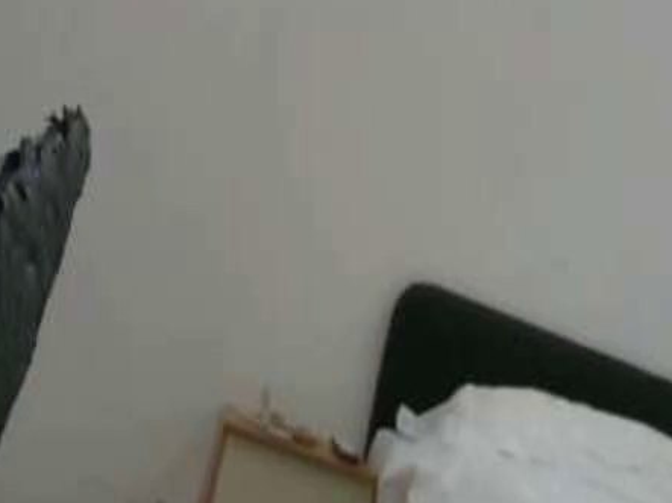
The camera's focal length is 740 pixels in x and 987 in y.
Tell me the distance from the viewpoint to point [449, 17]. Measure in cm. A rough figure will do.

210

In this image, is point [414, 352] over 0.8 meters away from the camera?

yes

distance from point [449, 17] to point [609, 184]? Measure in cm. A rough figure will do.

60

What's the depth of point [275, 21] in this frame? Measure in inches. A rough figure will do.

80

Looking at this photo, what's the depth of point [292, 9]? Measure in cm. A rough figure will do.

204

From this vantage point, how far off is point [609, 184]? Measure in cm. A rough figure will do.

217

